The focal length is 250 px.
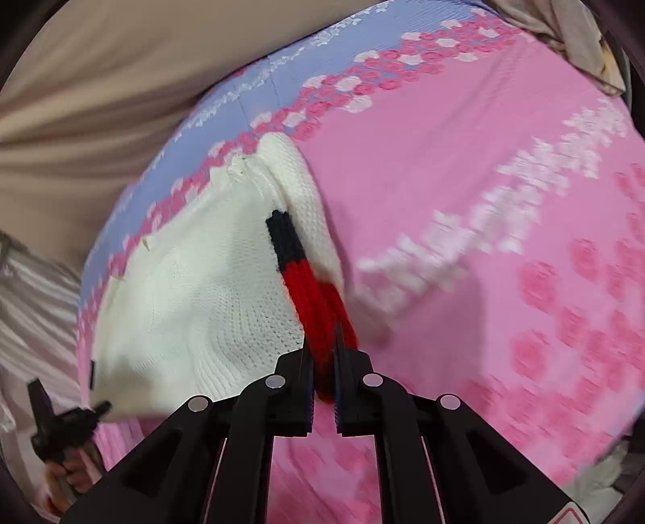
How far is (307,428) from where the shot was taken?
2.63 inches

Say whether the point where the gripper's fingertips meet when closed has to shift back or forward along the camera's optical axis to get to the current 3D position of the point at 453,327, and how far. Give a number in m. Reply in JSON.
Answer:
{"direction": "forward", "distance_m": 0.027}

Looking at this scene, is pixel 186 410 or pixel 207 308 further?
pixel 207 308

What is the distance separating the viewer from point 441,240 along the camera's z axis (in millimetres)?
176

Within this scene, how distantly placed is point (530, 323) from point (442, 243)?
0.093 m

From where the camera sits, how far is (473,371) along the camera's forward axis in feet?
0.460

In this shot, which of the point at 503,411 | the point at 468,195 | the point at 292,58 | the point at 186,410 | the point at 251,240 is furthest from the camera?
the point at 292,58

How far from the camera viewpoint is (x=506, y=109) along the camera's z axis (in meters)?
0.174

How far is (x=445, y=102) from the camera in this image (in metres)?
0.208

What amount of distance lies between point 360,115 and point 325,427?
314 millimetres

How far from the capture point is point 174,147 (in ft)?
1.318

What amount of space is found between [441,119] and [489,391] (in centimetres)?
25.4

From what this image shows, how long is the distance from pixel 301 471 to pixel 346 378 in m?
0.158

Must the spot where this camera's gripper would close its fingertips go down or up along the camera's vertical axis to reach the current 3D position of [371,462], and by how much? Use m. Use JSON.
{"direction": "down", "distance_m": 0.106}

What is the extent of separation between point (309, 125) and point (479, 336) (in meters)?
0.290

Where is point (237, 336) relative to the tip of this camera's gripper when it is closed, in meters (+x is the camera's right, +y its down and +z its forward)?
(-0.073, 0.018, 0.067)

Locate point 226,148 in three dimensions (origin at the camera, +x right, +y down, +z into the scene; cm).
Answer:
(-15.2, -19.2, 33.8)

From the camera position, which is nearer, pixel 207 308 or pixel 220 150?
pixel 207 308

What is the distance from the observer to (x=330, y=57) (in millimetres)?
304

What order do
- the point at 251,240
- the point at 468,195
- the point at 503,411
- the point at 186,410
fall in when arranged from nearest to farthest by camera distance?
the point at 186,410 < the point at 503,411 < the point at 468,195 < the point at 251,240

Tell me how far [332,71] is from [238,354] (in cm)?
39.8

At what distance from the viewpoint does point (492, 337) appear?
0.463ft

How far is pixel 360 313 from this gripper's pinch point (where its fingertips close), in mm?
64

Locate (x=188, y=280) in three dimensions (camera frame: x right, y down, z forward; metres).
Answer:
(-0.151, 0.011, 0.250)

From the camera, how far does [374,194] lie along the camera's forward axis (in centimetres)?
21.1

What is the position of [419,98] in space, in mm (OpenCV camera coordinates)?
(110, -200, 223)

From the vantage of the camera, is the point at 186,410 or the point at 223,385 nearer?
the point at 186,410
